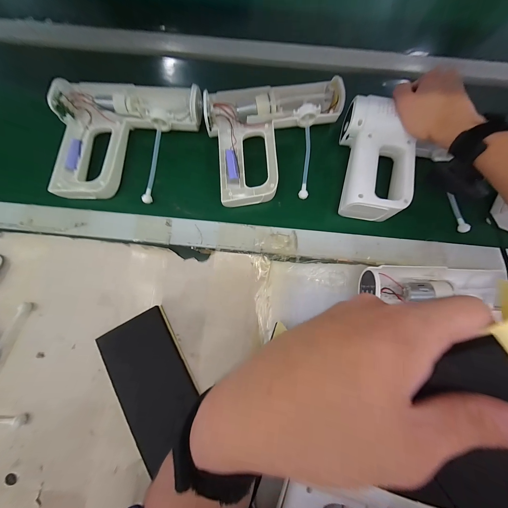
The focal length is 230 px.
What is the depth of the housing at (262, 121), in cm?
36.0
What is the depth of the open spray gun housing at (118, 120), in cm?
36.9
